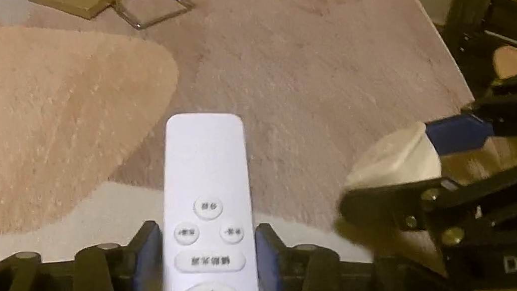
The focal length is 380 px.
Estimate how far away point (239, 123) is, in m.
0.183
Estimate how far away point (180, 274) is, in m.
0.137
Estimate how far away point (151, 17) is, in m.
0.281
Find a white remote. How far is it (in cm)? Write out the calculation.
Location: (208, 233)
Edge pixels: (163, 223), (252, 223)
Span in the image = 252 - 163 = 89 px
True span ≈ 3.6 cm
Depth = focal length · true span / span in the image = 380 · 3.6 / 89 = 15.4 cm
